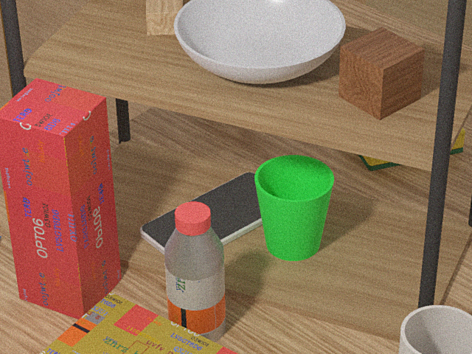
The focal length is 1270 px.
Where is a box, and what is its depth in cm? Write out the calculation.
Position in the image: (60, 196)
Edges: (48, 81), (68, 316)
Span in pixels = √((68 - 48)² + (316 - 81)²) = 236 px
Actual span ≈ 22.0 cm
Distance = focal length × actual span / span in pixels = 1270 × 22.0 / 236 = 118.4 cm
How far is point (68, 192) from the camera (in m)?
1.08
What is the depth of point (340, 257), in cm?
122.3
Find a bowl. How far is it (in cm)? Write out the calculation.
Position in the image: (259, 37)
Edges: (179, 42), (340, 42)
Span in pixels = 340 - 179 = 161 px
Actual span ≈ 13.8 cm
Distance = focal length × actual span / span in pixels = 1270 × 13.8 / 161 = 108.9 cm
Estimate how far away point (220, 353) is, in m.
1.08
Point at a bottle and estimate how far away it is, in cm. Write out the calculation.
Position in the image: (195, 273)
Edges: (165, 273), (224, 271)
Span in pixels = √((224 - 165)² + (273 - 271)²) = 59 px
Actual span ≈ 5.0 cm
Distance = focal length × actual span / span in pixels = 1270 × 5.0 / 59 = 107.6 cm
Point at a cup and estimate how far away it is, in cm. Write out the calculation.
Position in the image: (293, 218)
Edges: (294, 155), (294, 260)
Span in pixels = 260 - 155 = 105 px
Actual span ≈ 10.1 cm
Distance = focal length × actual span / span in pixels = 1270 × 10.1 / 105 = 122.2 cm
